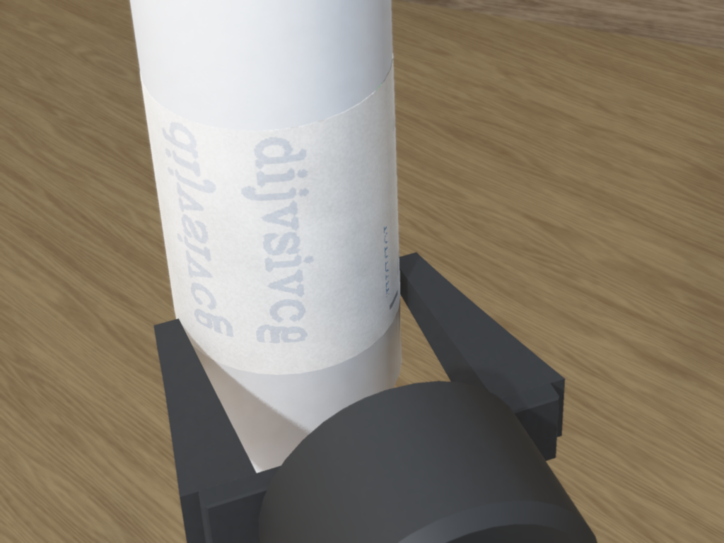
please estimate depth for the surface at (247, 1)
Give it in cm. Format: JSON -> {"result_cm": 35.2}
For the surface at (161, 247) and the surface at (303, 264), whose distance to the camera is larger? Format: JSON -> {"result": "surface at (161, 247)"}
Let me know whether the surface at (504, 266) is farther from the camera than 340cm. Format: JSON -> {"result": false}
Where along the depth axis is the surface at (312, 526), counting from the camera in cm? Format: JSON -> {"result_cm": 35.6}
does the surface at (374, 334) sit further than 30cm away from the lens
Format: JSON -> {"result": true}
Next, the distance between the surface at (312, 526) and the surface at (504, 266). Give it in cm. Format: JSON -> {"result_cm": 194.9}
